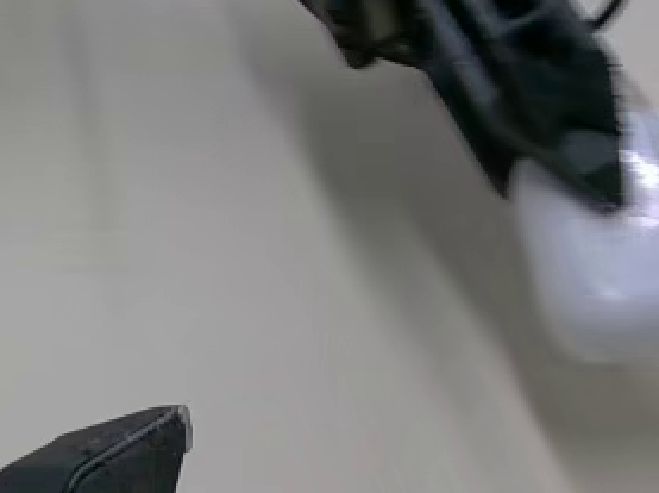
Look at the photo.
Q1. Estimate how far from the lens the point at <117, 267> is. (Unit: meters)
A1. 0.260

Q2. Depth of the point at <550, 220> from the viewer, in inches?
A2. 7.7

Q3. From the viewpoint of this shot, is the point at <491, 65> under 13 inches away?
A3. yes

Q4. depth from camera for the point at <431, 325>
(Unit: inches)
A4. 9.7

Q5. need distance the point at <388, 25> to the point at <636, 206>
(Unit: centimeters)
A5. 8.5

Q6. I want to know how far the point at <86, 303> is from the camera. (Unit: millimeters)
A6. 251

